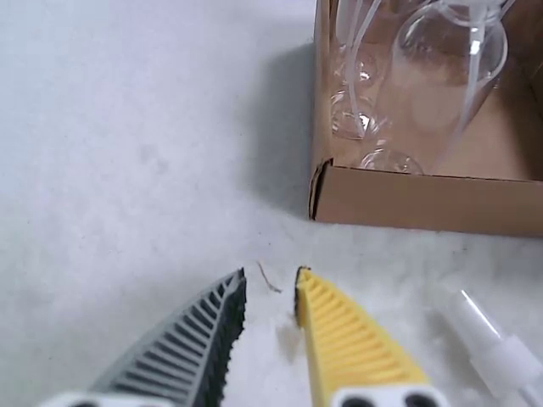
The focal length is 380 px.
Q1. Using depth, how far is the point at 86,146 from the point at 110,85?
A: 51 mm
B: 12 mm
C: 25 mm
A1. A

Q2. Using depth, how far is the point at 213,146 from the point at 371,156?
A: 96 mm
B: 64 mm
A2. A

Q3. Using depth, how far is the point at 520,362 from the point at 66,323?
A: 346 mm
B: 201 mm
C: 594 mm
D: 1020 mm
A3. B

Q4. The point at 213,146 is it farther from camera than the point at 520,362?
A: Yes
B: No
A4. A

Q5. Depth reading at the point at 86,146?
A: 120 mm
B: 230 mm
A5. B

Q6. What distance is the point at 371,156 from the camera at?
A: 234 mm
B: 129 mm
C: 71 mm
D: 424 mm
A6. A

